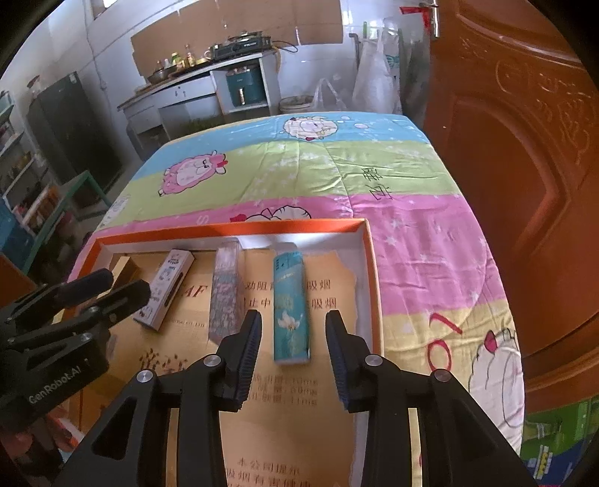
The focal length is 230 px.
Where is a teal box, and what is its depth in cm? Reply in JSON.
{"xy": [290, 300], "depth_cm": 15.1}
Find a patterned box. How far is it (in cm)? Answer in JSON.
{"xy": [225, 292], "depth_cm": 15.1}
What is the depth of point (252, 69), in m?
1.104
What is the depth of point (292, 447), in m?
0.104
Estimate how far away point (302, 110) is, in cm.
131.4
